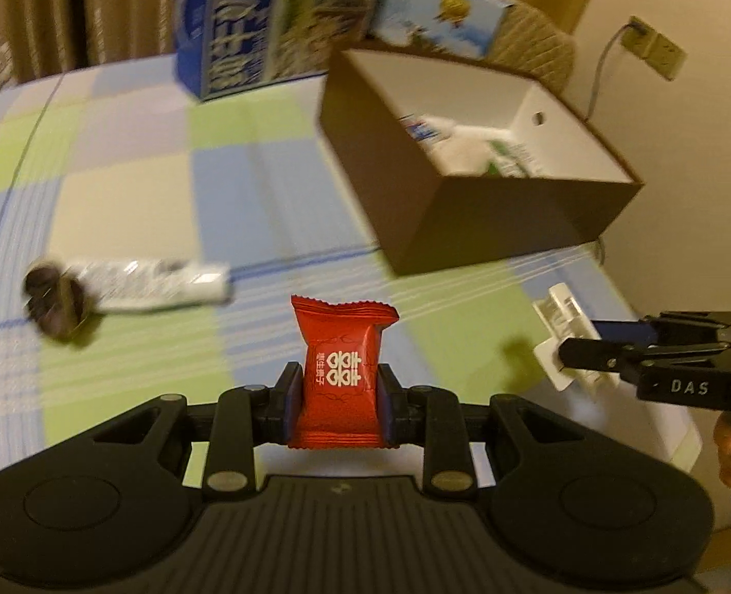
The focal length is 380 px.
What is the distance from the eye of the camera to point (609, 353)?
0.190 m

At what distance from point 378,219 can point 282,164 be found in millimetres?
128

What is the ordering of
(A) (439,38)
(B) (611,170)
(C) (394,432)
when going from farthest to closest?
(A) (439,38), (B) (611,170), (C) (394,432)

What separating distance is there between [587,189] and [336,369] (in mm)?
325

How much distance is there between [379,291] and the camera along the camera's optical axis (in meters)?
0.329

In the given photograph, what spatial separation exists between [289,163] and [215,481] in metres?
0.376

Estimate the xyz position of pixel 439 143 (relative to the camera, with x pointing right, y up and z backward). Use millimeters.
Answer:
(91, 182, -433)

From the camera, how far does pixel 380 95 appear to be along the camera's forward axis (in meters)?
0.293

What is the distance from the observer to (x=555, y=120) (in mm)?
484

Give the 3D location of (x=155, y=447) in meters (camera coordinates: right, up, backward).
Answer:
(-0.043, -0.031, -0.067)

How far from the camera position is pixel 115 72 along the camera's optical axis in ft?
1.372

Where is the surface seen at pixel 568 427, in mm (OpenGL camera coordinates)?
(48, -31, -79)

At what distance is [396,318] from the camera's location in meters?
0.157

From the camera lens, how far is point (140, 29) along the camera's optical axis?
0.959 metres

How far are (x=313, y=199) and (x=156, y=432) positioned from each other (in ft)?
1.052

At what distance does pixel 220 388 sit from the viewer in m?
0.246

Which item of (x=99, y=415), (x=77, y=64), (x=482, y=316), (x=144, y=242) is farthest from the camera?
(x=77, y=64)

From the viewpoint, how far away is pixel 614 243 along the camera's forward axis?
0.836 meters

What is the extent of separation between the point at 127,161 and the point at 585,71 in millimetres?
1018

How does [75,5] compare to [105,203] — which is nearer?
[105,203]

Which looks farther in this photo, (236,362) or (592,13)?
(592,13)

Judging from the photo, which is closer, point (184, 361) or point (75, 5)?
point (184, 361)

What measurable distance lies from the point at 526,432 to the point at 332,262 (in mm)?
270
